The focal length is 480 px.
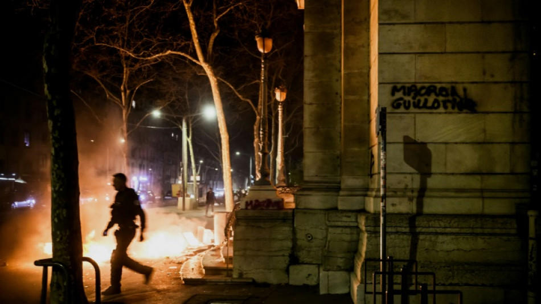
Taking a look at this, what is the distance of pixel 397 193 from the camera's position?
7.90 metres

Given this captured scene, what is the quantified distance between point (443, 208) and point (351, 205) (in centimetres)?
177

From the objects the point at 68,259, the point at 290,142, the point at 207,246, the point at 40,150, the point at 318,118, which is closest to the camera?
the point at 68,259

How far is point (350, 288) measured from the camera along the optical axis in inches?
332

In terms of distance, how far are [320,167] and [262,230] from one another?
1.68 m

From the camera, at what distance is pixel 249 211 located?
9.39 meters

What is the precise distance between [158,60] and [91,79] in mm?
22531

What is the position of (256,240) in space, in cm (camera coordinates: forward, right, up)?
(934, -27, -173)

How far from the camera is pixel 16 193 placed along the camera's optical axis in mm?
37656

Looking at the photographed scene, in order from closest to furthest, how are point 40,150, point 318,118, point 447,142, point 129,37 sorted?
point 447,142, point 318,118, point 129,37, point 40,150

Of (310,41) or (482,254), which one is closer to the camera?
(482,254)

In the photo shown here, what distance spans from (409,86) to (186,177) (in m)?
29.7

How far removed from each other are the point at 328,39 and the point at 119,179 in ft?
16.3

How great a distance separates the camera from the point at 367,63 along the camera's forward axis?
928 cm

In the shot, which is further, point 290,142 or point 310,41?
point 290,142

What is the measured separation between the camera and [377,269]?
7551mm

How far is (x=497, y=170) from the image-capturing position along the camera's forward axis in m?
7.78

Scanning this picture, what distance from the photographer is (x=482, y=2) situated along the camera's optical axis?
7.93 m

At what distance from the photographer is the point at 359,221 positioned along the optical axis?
337 inches

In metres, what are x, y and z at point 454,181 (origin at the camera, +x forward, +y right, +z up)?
(7.87, 3.02, -0.48)

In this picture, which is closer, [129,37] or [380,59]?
[380,59]

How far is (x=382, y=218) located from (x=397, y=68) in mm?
2616

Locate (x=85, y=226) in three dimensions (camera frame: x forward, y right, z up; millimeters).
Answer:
(23781, -9194, -3672)
